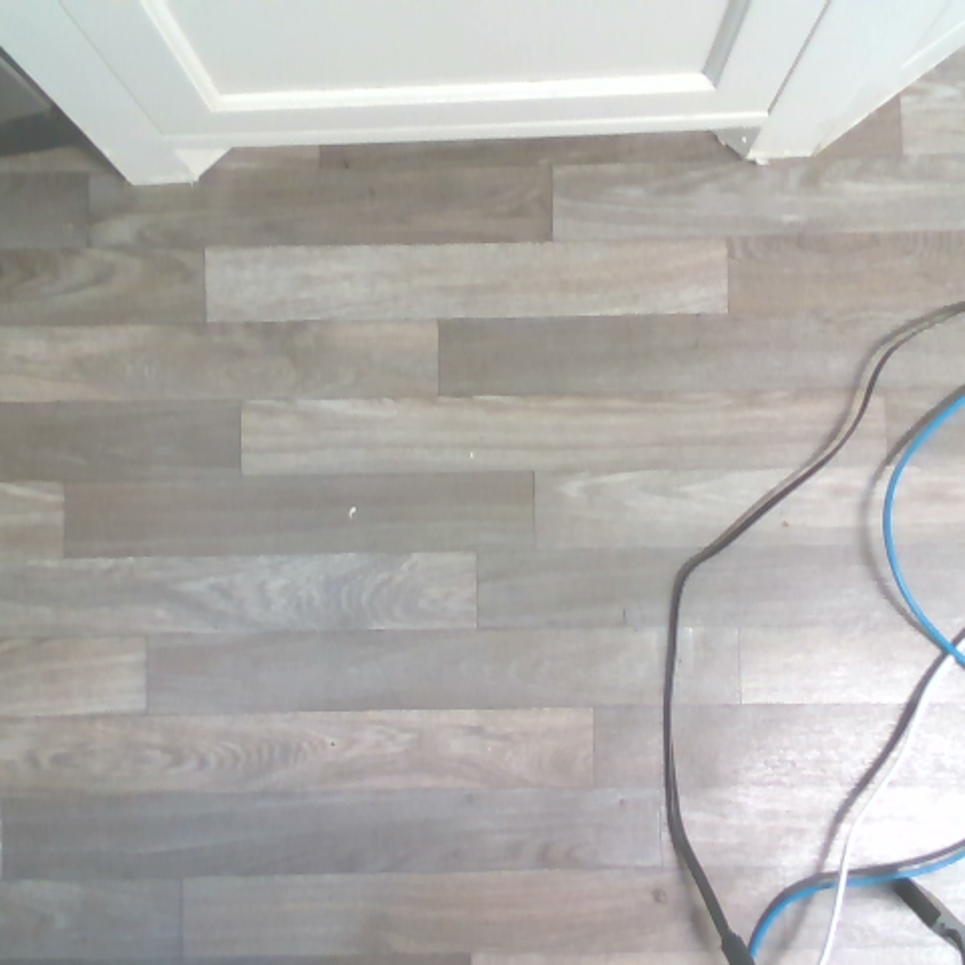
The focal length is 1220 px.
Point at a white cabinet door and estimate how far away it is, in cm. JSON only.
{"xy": [459, 51], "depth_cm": 84.0}
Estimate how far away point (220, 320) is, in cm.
103.5
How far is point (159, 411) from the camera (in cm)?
103.1
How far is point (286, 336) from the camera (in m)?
1.033
